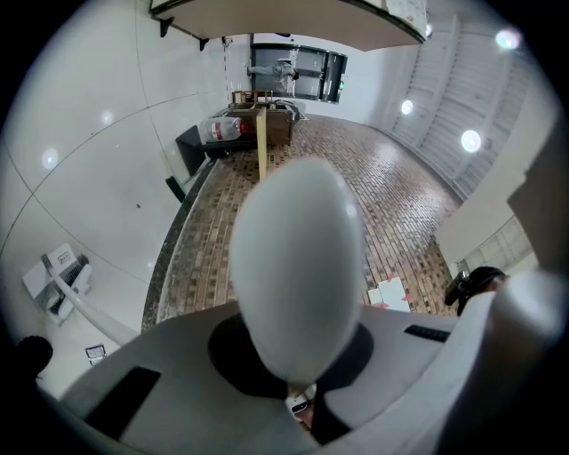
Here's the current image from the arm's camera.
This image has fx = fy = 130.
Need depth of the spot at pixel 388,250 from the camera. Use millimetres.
About 866 mm
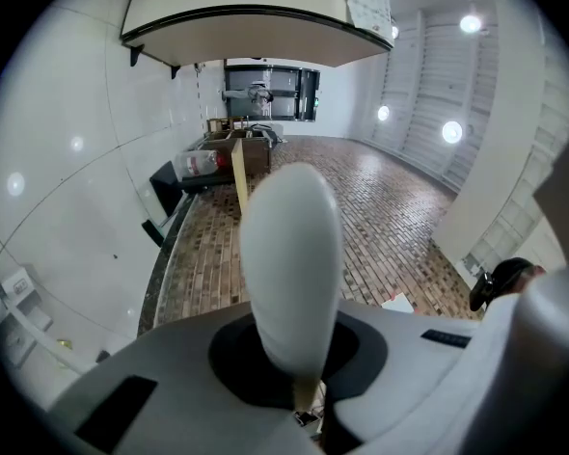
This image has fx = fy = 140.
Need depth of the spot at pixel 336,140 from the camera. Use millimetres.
About 4589 mm
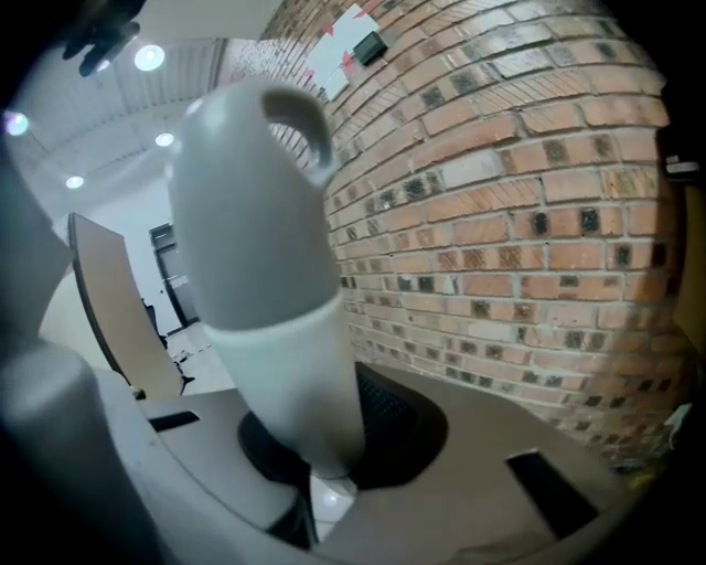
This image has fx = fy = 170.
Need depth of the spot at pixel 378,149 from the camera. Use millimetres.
About 354 mm
